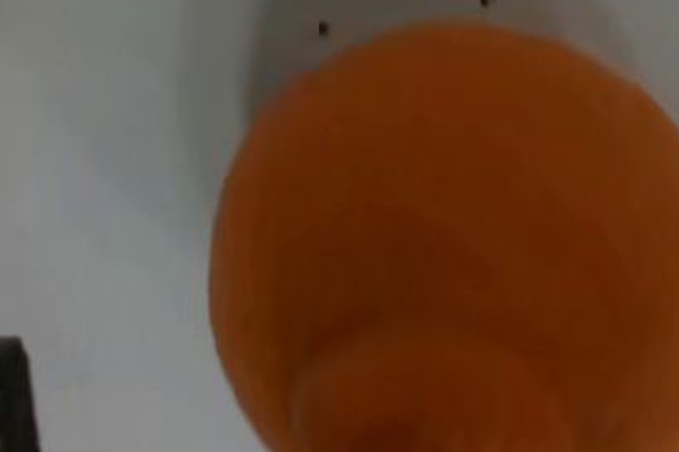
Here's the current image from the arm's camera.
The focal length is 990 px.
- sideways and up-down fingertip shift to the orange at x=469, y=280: right by 1 centimetre, up by 1 centimetre
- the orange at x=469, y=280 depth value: 13 centimetres
